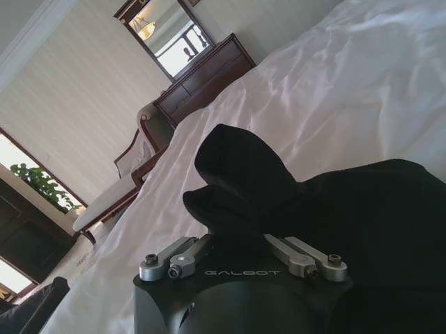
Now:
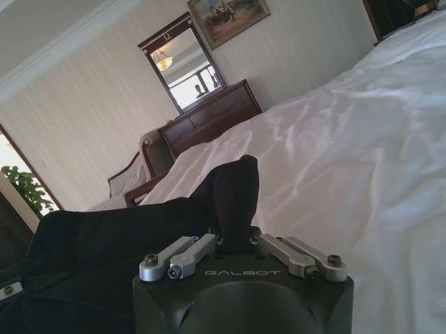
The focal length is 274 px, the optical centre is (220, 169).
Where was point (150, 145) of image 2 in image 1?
[148, 120]
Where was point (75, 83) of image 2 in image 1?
[59, 69]
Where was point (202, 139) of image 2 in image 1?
[198, 105]
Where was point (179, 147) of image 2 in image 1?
[177, 117]
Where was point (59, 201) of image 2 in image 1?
[72, 189]
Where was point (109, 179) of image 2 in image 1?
[115, 161]
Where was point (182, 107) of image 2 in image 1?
[174, 75]
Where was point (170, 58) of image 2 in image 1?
[152, 24]
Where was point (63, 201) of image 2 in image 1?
[75, 189]
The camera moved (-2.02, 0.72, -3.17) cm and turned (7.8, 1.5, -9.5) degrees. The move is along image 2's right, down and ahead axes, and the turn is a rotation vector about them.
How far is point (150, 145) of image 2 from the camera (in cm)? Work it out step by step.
Match in image 1: (148, 120)
Lens distortion: small
With the camera's turn undone = (148, 120) rotated by (-7.8, -1.5, 9.5) degrees = (148, 146)
Parallax in x = 148 − 150 = -2 px, too small to triangulate
Depth by eye ≈ 304.4 cm
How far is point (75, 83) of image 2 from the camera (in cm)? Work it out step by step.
Match in image 1: (59, 69)
Lens distortion: small
With the camera's turn undone = (59, 69) rotated by (-7.8, -1.5, 9.5) degrees = (72, 84)
Parallax in x = 72 − 75 = -3 px, too small to triangulate
Depth by eye ≈ 359.6 cm
